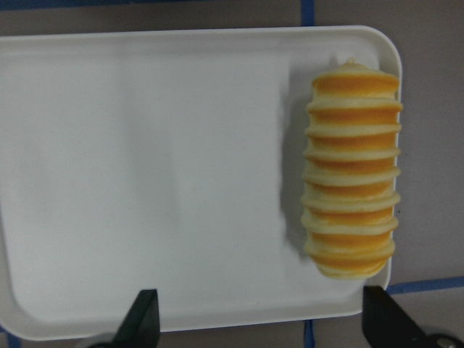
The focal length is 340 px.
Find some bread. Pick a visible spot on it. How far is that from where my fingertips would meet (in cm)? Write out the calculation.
Where the fingertips would meet: at (258, 295), depth ≈ 16.0 cm
Bread: at (350, 197), depth ≈ 21.1 cm
Forward = object depth − fingertip depth = 21.1 − 16.0 = 5.1 cm
Right of the fingertips ≈ 6.1 cm
Down from the fingertips ≈ -4.3 cm
Distance = √(forward² + right² + down²) = √(5.1² + 6.1² + (-4.3)²) = 9.0 cm
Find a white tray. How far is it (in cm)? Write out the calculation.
Pixel: (152, 146)
Edges: (196, 30), (204, 327)
Size in pixels = √((204 − 196)² + (327 − 30)²) = 297 px
Physical size ≈ 22.1 cm
Distance = focal length × physical size ÷ size in pixels = 340 × 22.1 ÷ 297 = 25.3 cm
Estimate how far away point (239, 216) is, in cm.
25.4
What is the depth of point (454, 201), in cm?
26.4
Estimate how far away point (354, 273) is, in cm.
22.0
